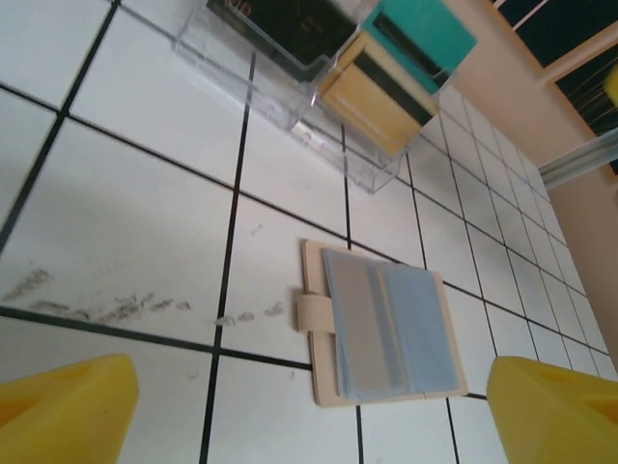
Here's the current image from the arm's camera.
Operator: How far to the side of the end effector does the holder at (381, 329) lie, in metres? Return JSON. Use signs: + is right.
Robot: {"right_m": 0.05}
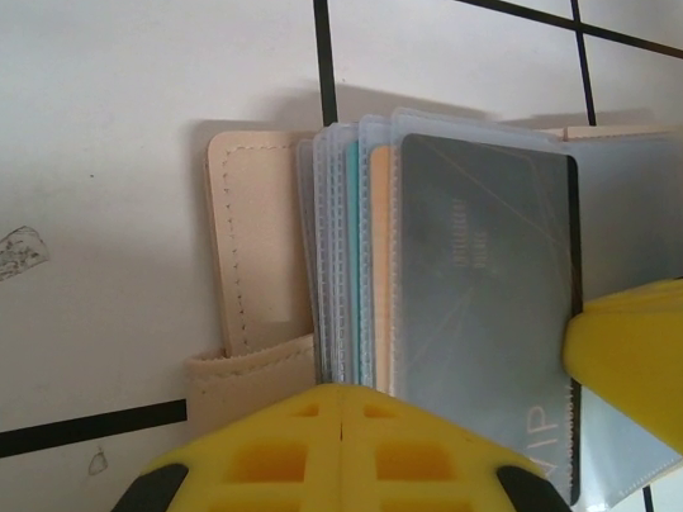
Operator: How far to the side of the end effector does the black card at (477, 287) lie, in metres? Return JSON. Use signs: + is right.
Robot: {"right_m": 0.03}
